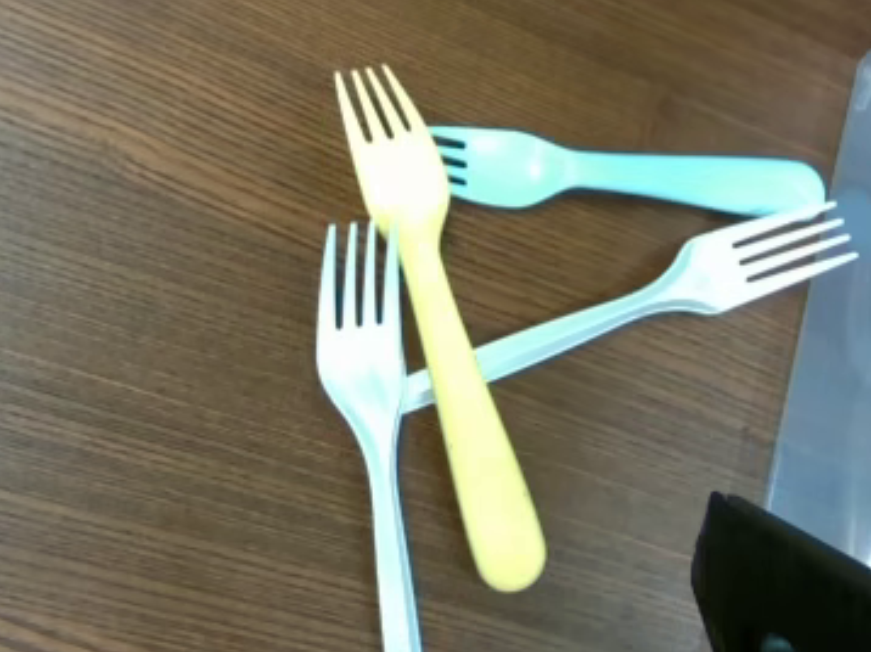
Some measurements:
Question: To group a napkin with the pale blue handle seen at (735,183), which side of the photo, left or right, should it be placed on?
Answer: right

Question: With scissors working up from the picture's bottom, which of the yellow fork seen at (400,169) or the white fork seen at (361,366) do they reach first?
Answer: the white fork

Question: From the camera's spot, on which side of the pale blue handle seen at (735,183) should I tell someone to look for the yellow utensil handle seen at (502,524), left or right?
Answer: left

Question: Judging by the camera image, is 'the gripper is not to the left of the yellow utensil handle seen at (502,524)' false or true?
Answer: false

